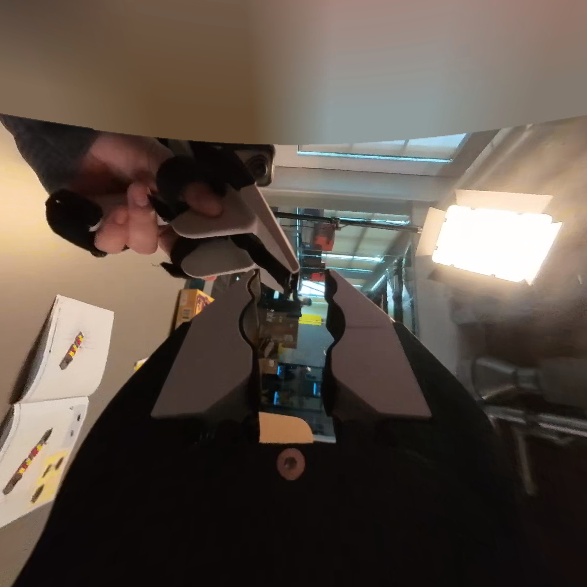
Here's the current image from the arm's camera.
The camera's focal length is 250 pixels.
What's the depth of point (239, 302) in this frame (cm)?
~10.5 centimetres
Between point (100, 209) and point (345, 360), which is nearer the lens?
point (345, 360)
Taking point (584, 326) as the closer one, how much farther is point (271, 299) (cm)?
~253.6 centimetres
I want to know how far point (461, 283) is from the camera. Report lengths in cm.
~88.1 centimetres
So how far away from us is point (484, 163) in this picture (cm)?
~248.0 centimetres
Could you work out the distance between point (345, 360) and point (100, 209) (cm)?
~17.5 centimetres
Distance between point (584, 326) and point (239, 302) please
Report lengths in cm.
~298.5 centimetres
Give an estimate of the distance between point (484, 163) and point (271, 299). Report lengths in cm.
~338.4 centimetres
